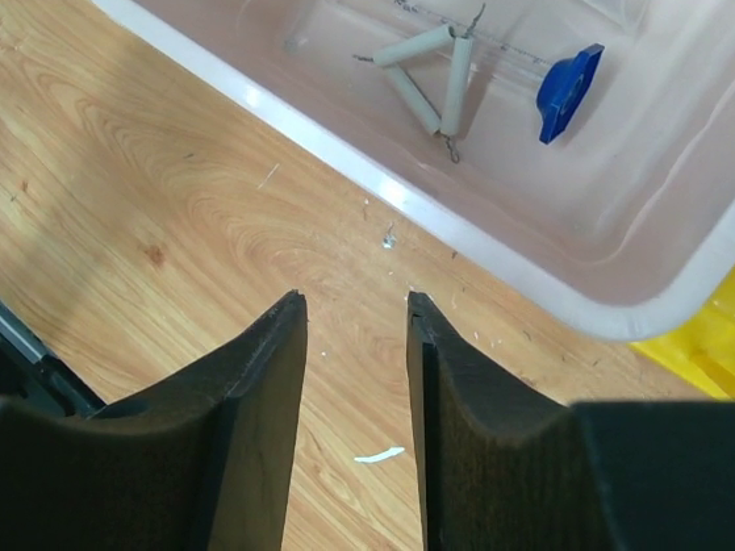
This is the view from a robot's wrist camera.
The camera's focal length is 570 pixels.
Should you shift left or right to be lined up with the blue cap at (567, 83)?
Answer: Right
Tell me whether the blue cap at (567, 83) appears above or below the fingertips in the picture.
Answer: Above
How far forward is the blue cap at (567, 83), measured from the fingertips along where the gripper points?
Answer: 164 mm
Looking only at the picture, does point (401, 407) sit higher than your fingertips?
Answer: No
